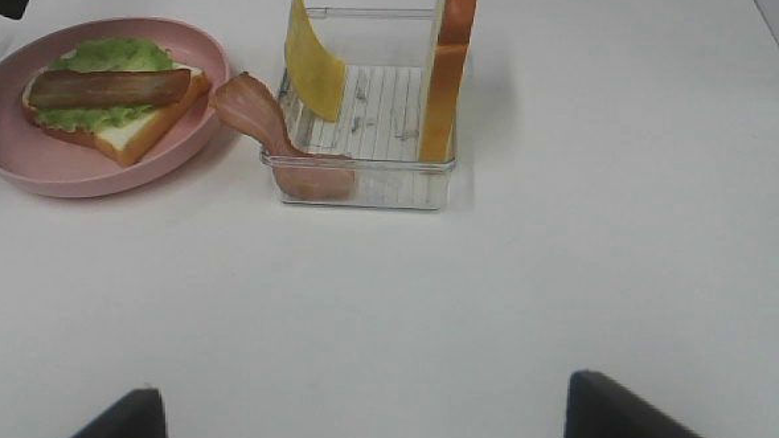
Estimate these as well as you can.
from the fingertips, is the bread at (124, 144) under 20 centimetres away
=> No.
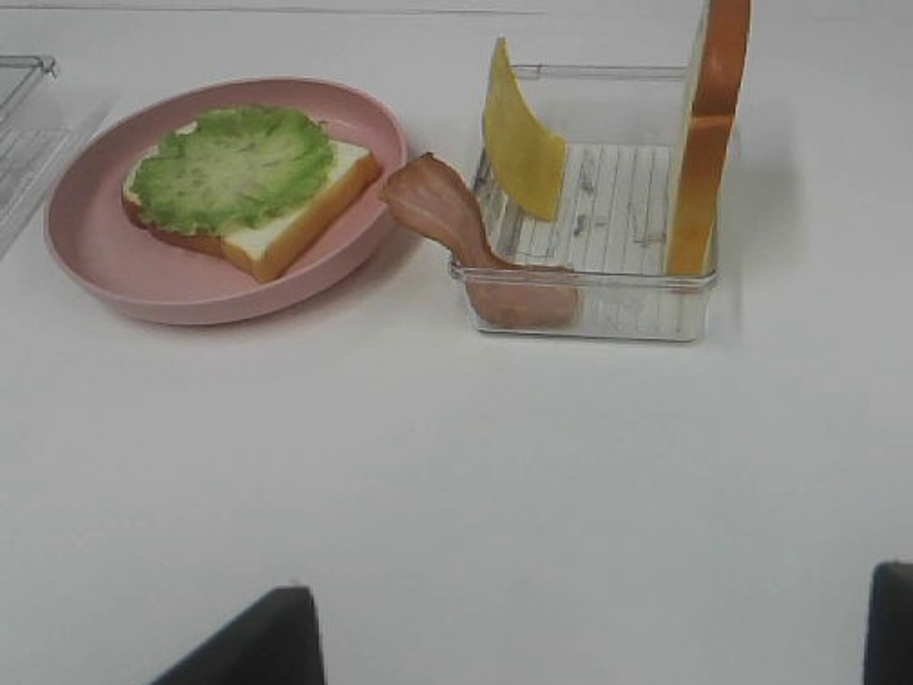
from the fingertips, is the bread at (721, 37) under 70 centimetres away
=> Yes.
